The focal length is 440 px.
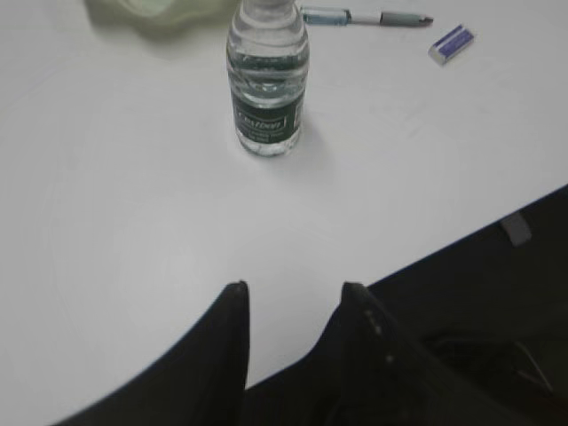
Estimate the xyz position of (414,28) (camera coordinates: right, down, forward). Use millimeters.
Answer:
(134, -172, 451)

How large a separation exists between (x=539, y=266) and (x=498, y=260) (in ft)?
0.32

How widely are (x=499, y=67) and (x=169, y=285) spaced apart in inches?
14.70

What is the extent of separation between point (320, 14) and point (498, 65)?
18.4 centimetres

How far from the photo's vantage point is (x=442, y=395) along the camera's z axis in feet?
0.23

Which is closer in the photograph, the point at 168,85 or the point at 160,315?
the point at 160,315

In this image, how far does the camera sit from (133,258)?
1.154 feet

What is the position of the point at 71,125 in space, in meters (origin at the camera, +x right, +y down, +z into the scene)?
(-0.192, -0.064, 0.396)

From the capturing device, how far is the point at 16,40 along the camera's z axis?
1.411 feet

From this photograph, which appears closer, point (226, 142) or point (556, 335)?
point (226, 142)

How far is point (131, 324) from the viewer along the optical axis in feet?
1.09

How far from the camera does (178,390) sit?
0.229 feet

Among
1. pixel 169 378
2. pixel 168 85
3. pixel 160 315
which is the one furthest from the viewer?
pixel 168 85

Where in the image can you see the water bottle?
[267,80]

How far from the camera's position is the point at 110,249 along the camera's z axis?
1.161ft

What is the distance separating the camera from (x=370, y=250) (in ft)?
1.19

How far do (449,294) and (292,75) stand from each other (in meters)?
0.88

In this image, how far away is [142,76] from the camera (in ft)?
1.37
